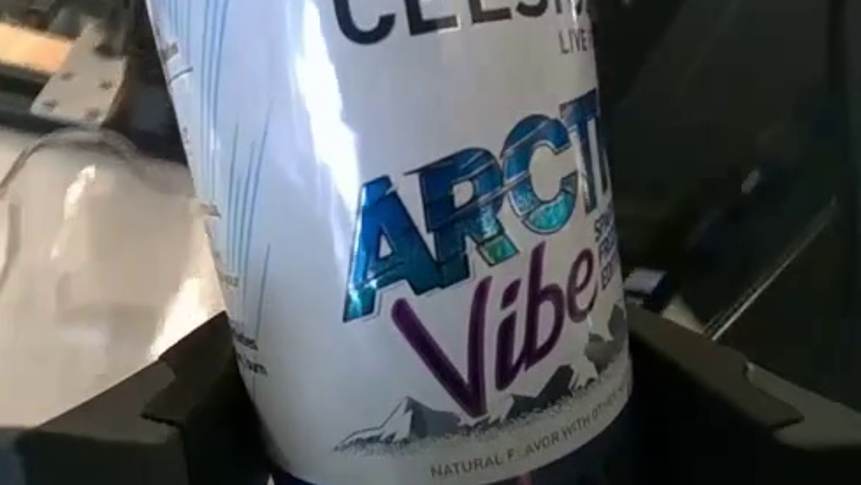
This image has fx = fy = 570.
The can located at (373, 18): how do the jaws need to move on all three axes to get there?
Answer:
1.2 cm left, 5.5 cm up, 3.5 cm back.
